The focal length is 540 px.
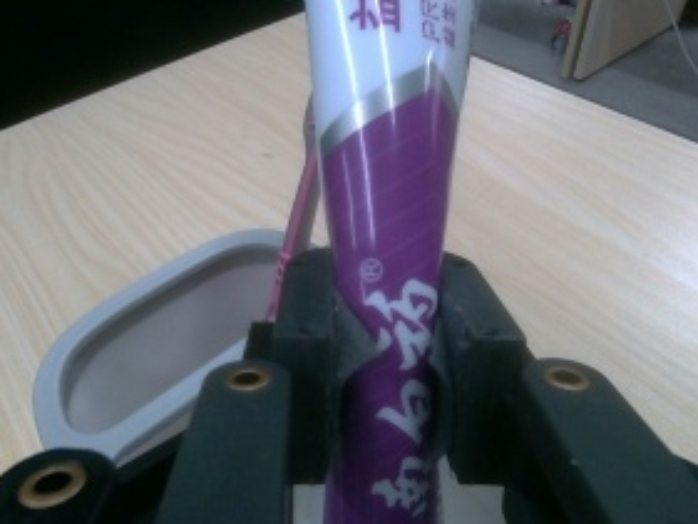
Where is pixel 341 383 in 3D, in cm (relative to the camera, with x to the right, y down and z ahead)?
(-0.1, 1.9, 8.3)

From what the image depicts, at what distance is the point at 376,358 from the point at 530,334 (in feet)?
0.64

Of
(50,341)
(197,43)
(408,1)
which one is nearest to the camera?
(408,1)

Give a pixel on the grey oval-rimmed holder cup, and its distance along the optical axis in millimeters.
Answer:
[108, 356], 130 millimeters

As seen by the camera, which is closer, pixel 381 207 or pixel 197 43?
pixel 381 207

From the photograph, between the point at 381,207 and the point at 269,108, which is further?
the point at 269,108

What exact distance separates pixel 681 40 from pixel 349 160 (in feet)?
6.37

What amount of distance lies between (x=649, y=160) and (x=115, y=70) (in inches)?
18.51

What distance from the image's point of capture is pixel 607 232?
11.85 inches

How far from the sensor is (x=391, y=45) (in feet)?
0.26

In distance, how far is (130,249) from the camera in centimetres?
31.3

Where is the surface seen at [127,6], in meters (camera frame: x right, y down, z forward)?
(-0.209, -0.242, 0.496)

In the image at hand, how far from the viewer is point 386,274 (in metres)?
0.08

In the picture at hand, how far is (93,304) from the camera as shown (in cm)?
28.5

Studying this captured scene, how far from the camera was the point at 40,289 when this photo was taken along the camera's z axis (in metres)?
0.29

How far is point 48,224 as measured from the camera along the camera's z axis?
0.33m

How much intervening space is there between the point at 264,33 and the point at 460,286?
1.579 ft

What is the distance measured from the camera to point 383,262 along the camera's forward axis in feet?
0.27

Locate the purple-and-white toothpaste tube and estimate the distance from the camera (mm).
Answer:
(393, 207), 82 mm
